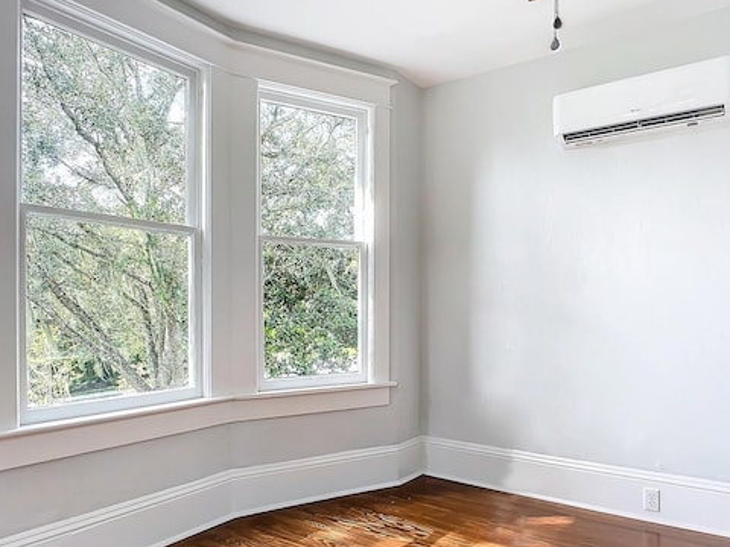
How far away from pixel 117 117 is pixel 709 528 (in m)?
3.46

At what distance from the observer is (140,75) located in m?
2.84

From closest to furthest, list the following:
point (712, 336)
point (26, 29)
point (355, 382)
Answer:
1. point (26, 29)
2. point (712, 336)
3. point (355, 382)

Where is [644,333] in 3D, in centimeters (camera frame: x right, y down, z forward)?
(150, 32, 306)

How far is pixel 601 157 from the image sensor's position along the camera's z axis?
3.25 meters

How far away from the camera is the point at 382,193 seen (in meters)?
3.72

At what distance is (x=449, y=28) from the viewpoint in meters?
3.15

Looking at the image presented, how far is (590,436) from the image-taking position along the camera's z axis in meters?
3.20

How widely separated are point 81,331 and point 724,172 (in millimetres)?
3109

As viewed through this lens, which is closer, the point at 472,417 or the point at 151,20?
the point at 151,20

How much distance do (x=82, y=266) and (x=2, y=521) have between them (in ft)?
3.42

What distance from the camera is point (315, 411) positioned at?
337 centimetres

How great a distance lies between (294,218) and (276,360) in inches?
32.9

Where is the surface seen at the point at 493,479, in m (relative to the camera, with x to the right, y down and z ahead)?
(0.81, 1.29, 3.55)

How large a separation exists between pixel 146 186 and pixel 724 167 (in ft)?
9.26

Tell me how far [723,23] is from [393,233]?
2.07 metres

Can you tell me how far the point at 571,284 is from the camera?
3.34m

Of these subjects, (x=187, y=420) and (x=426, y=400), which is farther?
(x=426, y=400)

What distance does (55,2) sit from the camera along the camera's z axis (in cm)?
246

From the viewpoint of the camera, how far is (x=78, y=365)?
251 cm

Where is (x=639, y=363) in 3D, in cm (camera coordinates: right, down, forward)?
(148, 49, 307)

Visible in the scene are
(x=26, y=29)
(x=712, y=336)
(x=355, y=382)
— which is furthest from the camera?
(x=355, y=382)
